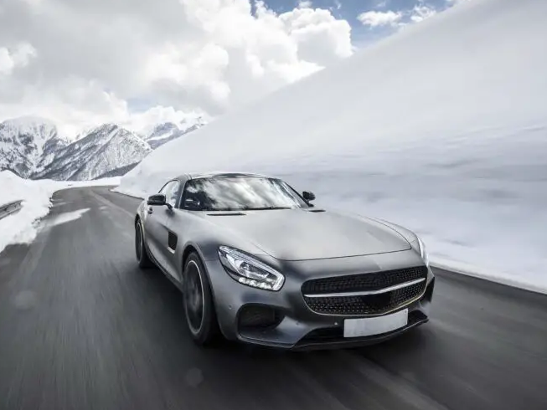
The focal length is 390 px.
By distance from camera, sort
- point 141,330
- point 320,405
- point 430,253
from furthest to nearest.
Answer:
1. point 430,253
2. point 141,330
3. point 320,405

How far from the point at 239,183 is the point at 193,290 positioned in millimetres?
1568

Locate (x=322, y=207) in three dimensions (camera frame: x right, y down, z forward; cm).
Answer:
(52, 3, 419)

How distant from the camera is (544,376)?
2597mm

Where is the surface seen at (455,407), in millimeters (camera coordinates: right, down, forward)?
(993, 1120, 2239)

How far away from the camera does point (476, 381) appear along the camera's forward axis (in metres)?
2.52

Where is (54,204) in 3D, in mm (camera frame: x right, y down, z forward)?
(-10041, -7, 17092)

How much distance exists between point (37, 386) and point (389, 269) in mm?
2390

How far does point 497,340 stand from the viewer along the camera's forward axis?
123 inches

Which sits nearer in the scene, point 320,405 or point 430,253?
point 320,405

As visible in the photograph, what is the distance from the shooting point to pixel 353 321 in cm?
250

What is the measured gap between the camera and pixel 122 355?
2814 millimetres

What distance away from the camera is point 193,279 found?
3198mm

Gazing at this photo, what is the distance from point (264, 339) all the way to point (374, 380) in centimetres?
72

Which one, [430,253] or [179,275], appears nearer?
[179,275]

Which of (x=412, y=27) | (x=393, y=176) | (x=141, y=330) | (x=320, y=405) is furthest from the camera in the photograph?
(x=412, y=27)

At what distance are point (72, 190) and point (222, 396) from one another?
1443 inches

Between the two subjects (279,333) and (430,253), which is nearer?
(279,333)

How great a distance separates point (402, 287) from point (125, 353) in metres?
2.06

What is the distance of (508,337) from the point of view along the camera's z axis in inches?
125

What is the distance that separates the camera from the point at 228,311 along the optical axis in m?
2.65

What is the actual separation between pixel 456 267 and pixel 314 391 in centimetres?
360

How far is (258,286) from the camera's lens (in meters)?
2.56
